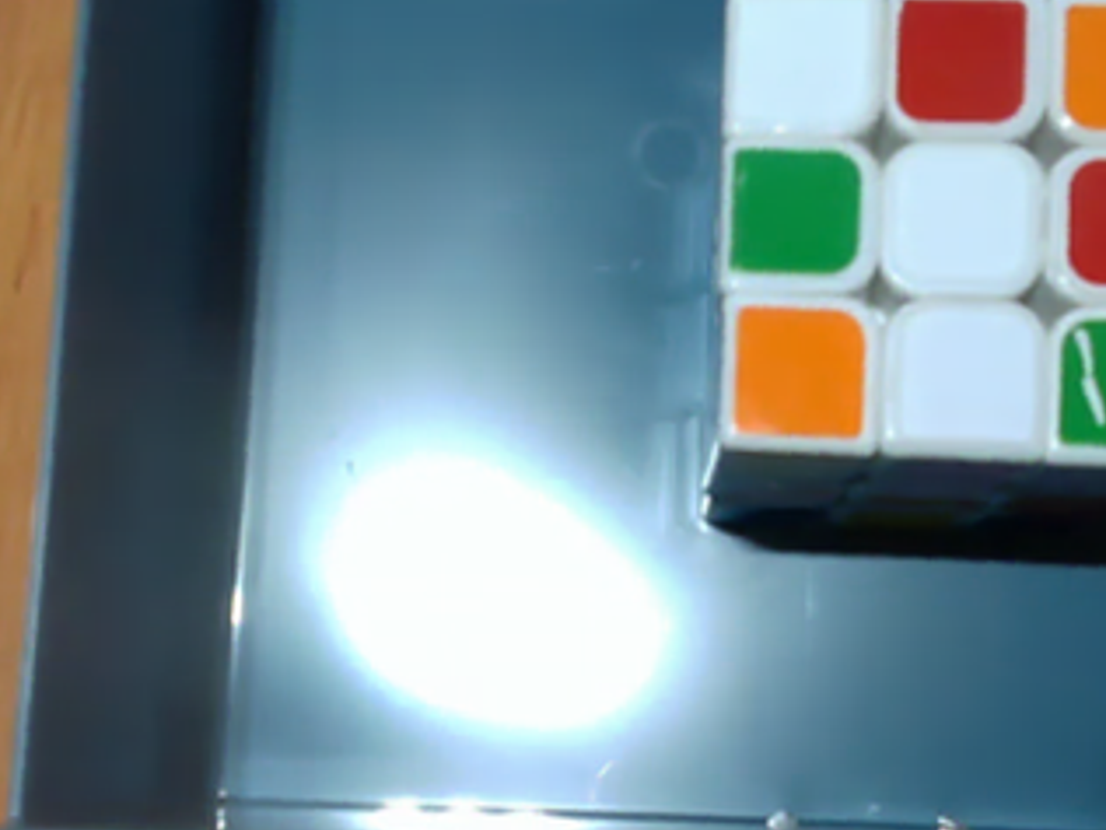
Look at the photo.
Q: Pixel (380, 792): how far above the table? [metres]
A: 0.000
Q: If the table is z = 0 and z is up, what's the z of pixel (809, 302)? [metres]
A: 0.060
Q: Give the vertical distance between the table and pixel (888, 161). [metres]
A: 0.060
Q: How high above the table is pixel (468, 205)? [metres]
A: 0.000
